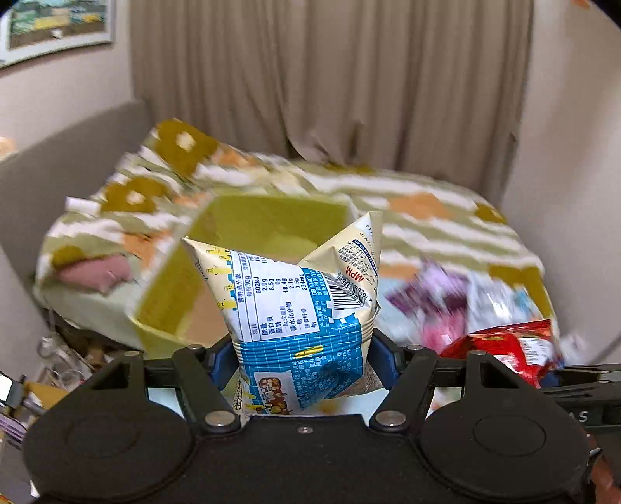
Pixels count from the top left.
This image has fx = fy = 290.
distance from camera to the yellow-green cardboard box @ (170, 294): 34.8 centimeters
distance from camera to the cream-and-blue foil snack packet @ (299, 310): 11.6 centimeters
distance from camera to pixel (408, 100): 121.8 centimeters
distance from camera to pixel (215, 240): 49.3 centimeters
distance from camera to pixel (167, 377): 8.7 centimeters
